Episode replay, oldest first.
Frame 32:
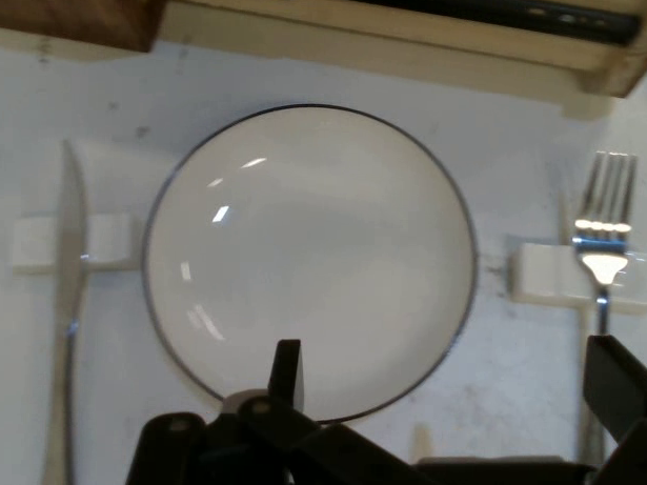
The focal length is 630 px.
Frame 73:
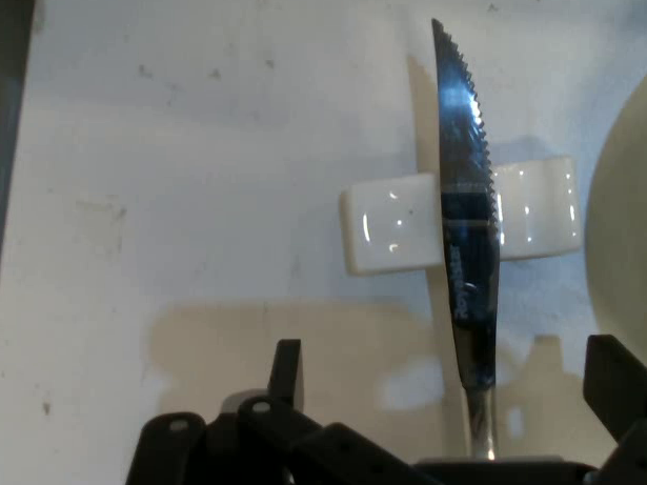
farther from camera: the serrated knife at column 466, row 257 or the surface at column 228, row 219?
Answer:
surface at column 228, row 219
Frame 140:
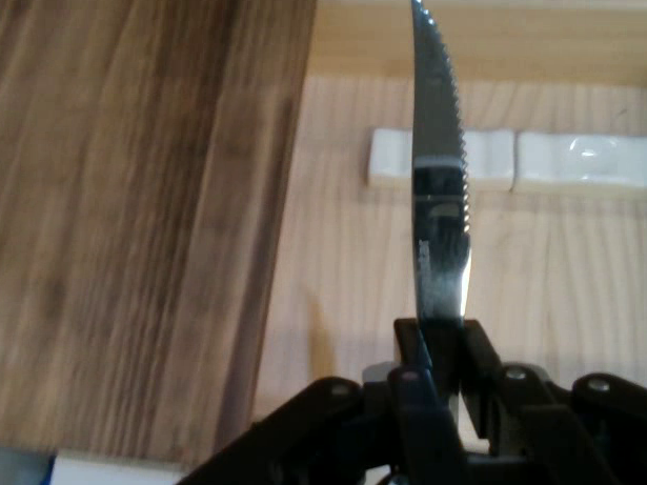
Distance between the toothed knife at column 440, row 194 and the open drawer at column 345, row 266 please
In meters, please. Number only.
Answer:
0.308
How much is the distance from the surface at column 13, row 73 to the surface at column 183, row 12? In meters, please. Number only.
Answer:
0.121
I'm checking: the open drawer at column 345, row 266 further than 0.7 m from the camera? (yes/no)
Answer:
No
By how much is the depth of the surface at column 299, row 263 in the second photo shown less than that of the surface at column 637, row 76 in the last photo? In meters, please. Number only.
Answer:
0.245
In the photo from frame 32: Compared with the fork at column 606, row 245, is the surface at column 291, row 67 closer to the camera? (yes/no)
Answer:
No
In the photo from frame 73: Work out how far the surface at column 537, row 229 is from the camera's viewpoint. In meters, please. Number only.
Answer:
0.208
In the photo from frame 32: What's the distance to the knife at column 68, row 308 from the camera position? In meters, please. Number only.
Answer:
0.379
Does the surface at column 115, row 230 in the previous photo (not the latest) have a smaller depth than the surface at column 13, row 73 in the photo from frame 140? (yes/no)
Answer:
Yes
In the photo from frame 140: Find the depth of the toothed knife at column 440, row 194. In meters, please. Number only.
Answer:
0.167
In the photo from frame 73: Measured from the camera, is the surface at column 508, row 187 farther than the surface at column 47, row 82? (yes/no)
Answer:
No
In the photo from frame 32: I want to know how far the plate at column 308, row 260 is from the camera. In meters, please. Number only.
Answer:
0.379
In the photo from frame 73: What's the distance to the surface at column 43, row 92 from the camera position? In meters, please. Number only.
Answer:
0.244
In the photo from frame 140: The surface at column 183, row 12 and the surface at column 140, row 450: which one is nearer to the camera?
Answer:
surface at column 140, row 450
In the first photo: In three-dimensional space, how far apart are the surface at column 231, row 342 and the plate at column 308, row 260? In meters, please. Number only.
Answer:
0.066
